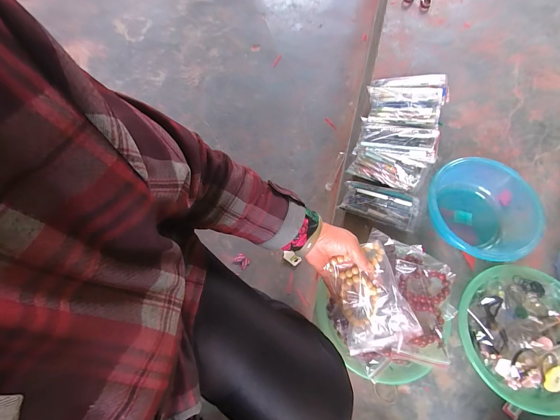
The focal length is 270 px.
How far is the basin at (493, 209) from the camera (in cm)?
59.4
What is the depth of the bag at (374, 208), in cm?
61.4
